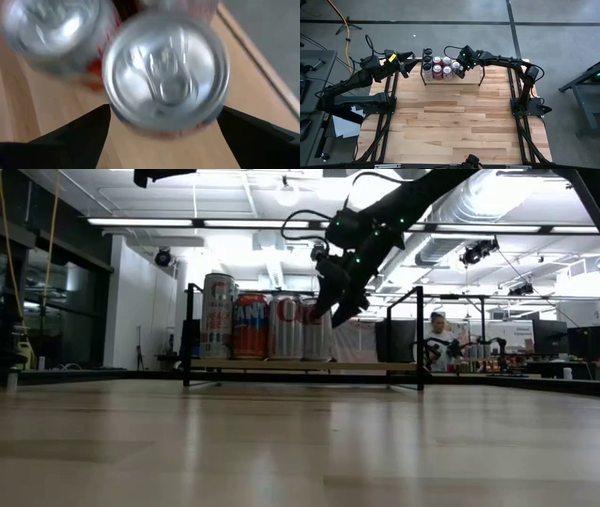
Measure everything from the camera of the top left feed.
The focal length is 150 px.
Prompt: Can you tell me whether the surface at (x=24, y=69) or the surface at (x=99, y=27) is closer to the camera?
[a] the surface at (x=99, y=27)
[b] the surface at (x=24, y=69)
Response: a

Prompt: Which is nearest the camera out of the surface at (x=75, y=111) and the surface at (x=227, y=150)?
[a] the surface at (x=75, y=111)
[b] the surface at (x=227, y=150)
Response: b

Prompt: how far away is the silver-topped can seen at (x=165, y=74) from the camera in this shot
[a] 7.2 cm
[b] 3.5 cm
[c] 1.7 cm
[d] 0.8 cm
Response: a

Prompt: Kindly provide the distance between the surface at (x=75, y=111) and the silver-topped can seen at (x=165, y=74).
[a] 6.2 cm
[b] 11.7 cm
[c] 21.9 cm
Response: c

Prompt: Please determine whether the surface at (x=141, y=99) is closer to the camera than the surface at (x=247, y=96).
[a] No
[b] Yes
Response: b

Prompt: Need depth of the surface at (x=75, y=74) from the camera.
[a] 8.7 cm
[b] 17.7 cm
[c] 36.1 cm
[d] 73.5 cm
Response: a

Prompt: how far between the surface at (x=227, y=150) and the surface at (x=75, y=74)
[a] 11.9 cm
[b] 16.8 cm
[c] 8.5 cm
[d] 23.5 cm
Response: b

